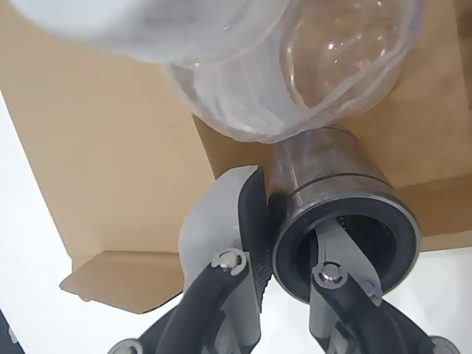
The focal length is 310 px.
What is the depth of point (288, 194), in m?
0.121
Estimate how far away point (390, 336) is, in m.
0.074
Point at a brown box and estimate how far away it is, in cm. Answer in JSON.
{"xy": [121, 161], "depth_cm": 22.0}
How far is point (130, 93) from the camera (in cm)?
18.7
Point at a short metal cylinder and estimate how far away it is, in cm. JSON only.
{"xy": [320, 175], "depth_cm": 11.9}
